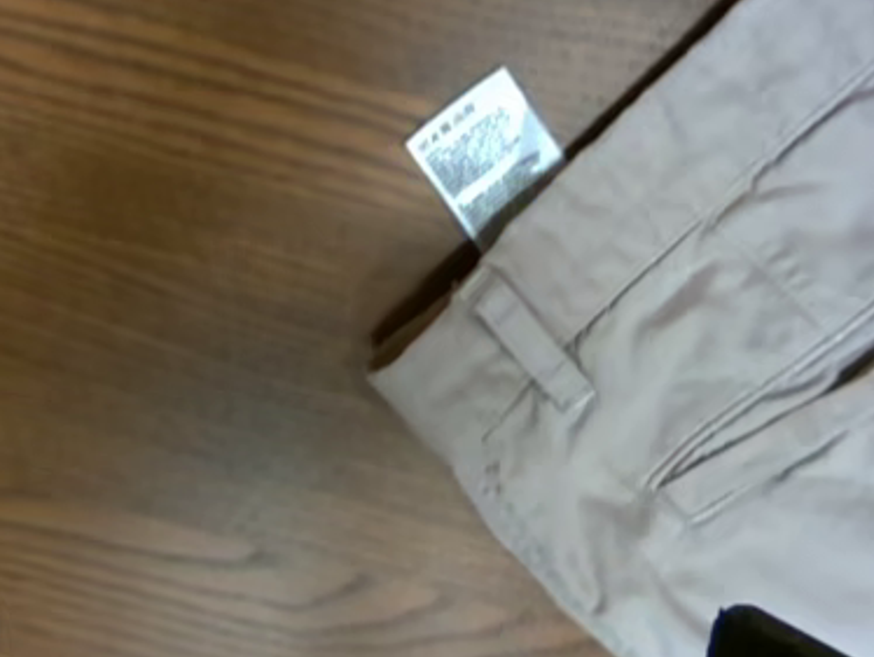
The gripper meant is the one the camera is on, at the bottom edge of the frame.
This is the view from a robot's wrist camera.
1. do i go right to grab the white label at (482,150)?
yes
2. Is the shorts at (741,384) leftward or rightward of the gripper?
Right for the shorts at (741,384).
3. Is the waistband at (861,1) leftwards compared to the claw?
no
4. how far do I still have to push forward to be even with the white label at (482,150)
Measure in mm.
It's 164 mm.
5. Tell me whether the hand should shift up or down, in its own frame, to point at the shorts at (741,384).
Go down.
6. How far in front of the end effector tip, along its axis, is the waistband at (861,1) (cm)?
Approximately 16.6 cm.
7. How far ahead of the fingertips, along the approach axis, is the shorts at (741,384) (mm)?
Around 149 mm to go.
